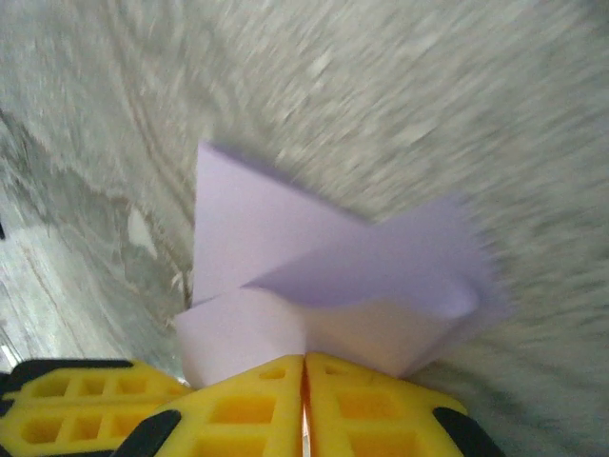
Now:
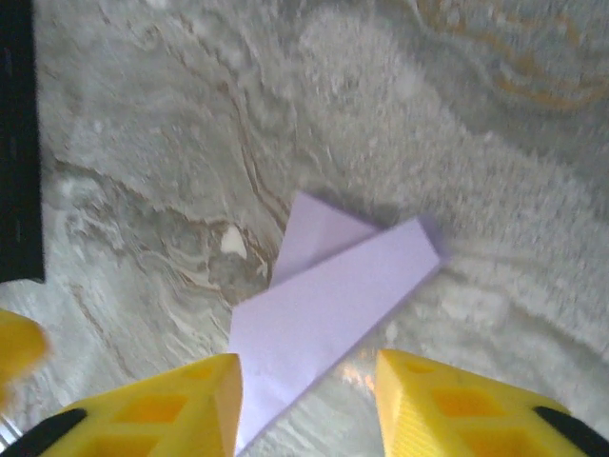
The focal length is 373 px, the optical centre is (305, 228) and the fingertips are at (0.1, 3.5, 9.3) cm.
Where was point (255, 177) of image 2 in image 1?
[147, 131]
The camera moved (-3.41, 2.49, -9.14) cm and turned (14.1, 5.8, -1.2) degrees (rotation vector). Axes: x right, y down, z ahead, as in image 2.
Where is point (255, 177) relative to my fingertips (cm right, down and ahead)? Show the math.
Match in image 1: (147, 131)
Lens distortion: small
With the camera's turn undone = (147, 131) rotated by (-14.1, -5.8, 1.2) degrees = (108, 219)
Shift in x = 108 − 255 = -147 px
Pixels from centre = 108 − 305 = -197 px
Depth = (focal length × move right − pixels from centre × move ahead) / shift = (373 × (-3.41) − (-197) × (-9.14)) / (-147) = (-1271.93 − 1800.58) / (-147) = -3072.51 / (-147) = 20.9 cm
Right of the camera = (x − centre x) × depth / focal length = (255 − 305) × 20.9 / 373 = -2.8 cm
Down from the camera = (y − centre y) × depth / focal length = (177 − 228) × 20.9 / 373 = -2.9 cm
From the fingertips = (right, down, depth) − fingertips = (-2.8, -2.9, 20.9) − (0.1, 3.5, 9.3) = (-2.9, -6.4, 11.6) cm
Would closing now pinch that exact spot? no
